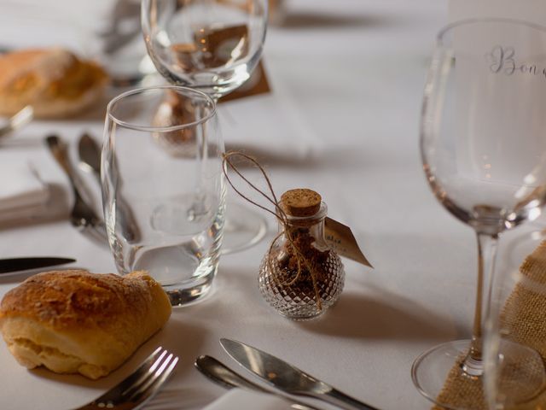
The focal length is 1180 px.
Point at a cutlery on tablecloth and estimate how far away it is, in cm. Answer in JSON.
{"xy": [95, 167], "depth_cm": 84.6}
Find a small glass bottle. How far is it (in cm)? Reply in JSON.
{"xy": [301, 260], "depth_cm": 65.9}
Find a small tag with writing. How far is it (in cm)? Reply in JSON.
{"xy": [343, 241], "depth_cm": 67.8}
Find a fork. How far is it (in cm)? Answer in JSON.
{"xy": [80, 206], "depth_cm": 79.5}
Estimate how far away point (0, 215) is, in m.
0.78
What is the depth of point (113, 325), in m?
0.62
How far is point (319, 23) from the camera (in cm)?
112.9
